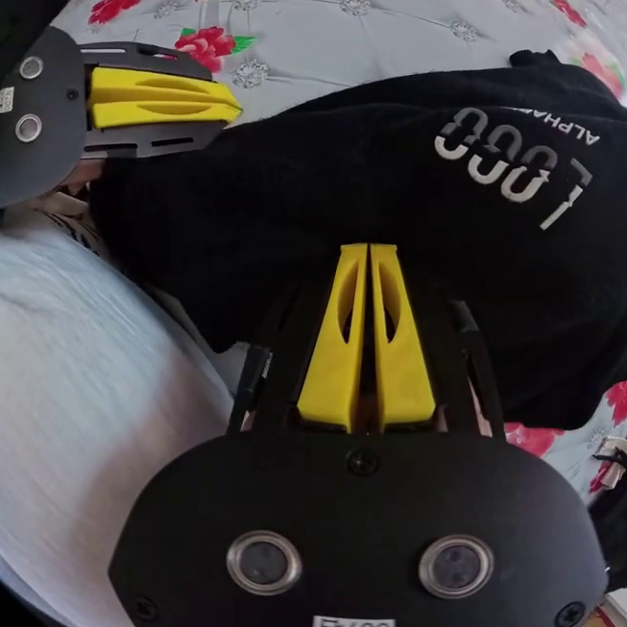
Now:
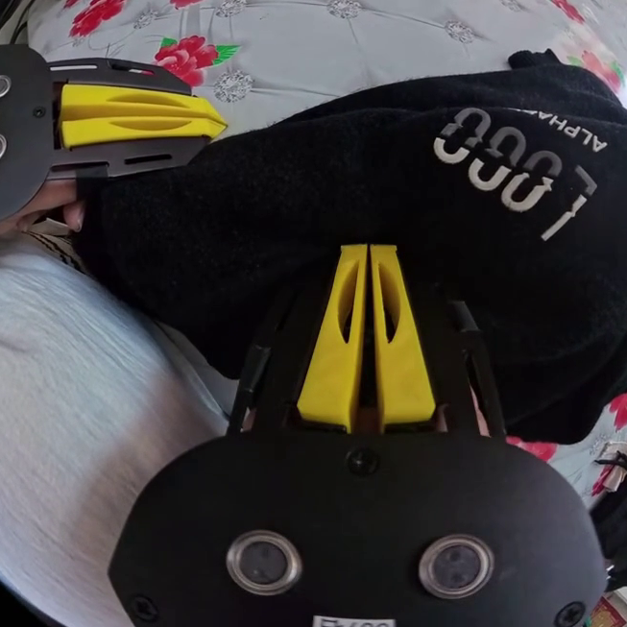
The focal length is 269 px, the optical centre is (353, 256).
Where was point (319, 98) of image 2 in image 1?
[330, 87]
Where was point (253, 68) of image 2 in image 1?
[269, 58]
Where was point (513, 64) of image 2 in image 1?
[513, 62]
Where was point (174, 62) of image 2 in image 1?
[193, 50]
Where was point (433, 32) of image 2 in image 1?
[439, 30]
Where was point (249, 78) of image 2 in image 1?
[264, 67]
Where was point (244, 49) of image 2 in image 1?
[260, 40]
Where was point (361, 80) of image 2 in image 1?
[370, 72]
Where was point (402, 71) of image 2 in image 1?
[409, 65]
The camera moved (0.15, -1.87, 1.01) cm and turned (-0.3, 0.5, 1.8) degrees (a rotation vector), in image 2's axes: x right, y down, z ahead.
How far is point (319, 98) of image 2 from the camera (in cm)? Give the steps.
Same point in image 1: (330, 87)
Lens distortion: too large to triangulate
Estimated depth ≈ 19.4 cm
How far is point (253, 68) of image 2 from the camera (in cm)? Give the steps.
Same point in image 1: (269, 58)
Lens distortion: too large to triangulate
Estimated depth ≈ 19.1 cm
